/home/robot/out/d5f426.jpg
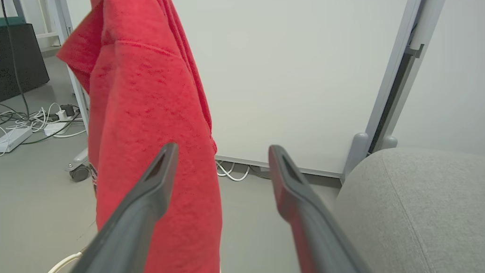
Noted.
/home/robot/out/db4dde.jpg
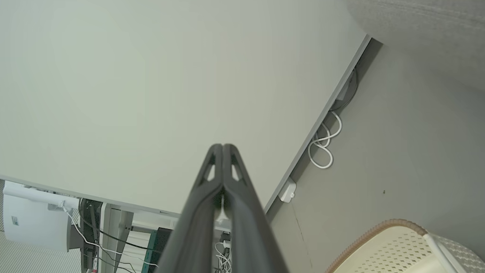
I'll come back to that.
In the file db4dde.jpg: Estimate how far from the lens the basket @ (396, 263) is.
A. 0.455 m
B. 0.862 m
A
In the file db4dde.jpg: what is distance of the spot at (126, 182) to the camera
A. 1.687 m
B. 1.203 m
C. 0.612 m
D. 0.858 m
D
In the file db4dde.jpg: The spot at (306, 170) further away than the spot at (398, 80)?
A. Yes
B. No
A
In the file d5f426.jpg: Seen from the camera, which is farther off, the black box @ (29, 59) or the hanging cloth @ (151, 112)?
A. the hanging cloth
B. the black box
B
